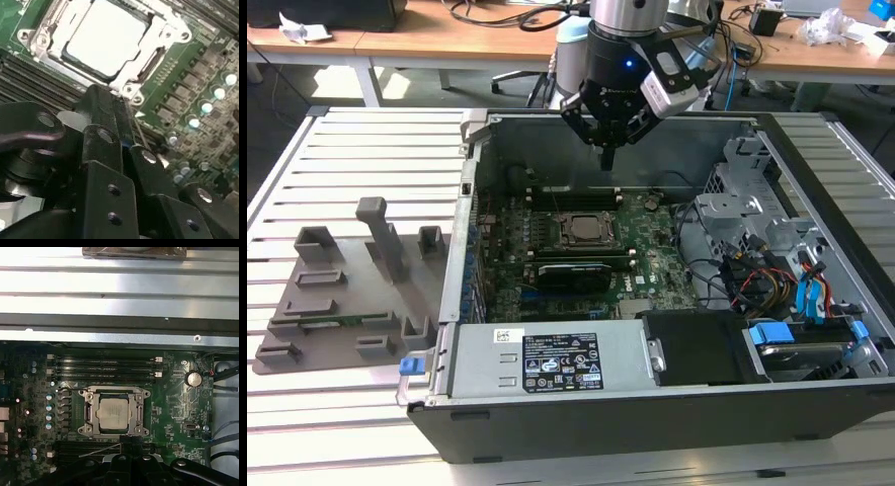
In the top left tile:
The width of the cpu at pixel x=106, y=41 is 43 millimetres.
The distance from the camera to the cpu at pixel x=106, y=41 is 265 millimetres.
